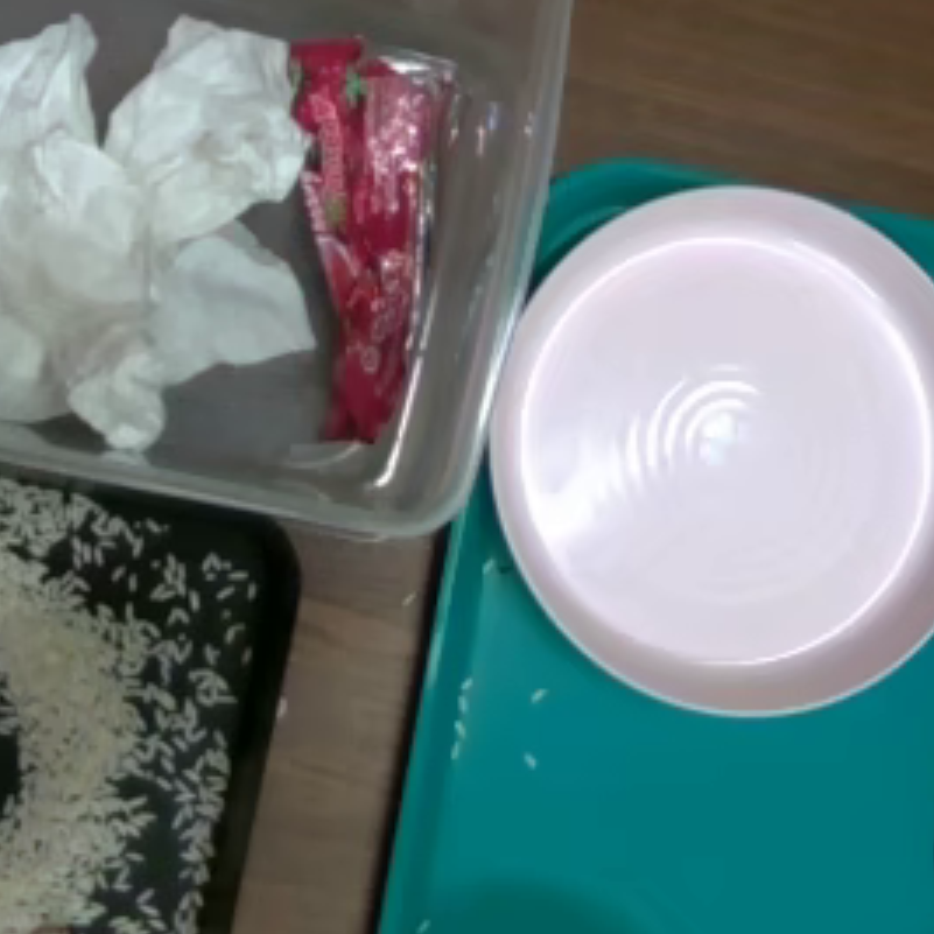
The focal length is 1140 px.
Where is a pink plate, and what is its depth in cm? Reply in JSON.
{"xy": [739, 449], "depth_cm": 41.7}
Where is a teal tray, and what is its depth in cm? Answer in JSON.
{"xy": [662, 851], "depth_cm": 40.4}
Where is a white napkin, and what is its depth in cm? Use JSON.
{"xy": [117, 299], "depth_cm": 35.8}
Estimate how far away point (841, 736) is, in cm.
41.5
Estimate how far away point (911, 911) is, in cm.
41.2
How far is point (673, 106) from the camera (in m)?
0.434
